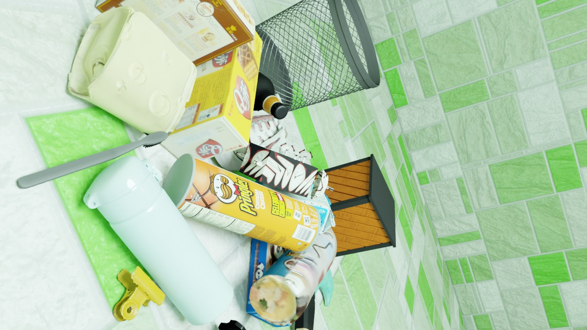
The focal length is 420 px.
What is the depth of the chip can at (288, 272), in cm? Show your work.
Edge pixels: (250, 304), (336, 243)
Real span across the line of sight ≈ 16.7 cm
Span in pixels = √((336 − 250)² + (304 − 243)²) = 105 px
Depth = focal length × real span / span in pixels = 420 × 16.7 / 105 = 66.8 cm
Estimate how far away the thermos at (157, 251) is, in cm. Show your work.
Edge pixels: (103, 169), (226, 310)
Real span across the line of sight ≈ 20.8 cm
Span in pixels = √((226 − 103)² + (310 − 169)²) = 187 px
Depth = focal length × real span / span in pixels = 420 × 20.8 / 187 = 46.7 cm
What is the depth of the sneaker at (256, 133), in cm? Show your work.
Edge pixels: (271, 115), (224, 168)
Real span across the line of sight ≈ 12.3 cm
Span in pixels = √((271 − 224)² + (168 − 115)²) = 71 px
Depth = focal length × real span / span in pixels = 420 × 12.3 / 71 = 72.8 cm
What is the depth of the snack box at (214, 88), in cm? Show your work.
Edge pixels: (255, 33), (197, 158)
Real span across the line of sight ≈ 20.2 cm
Span in pixels = √((255 − 197)² + (158 − 33)²) = 138 px
Depth = focal length × real span / span in pixels = 420 × 20.2 / 138 = 61.5 cm
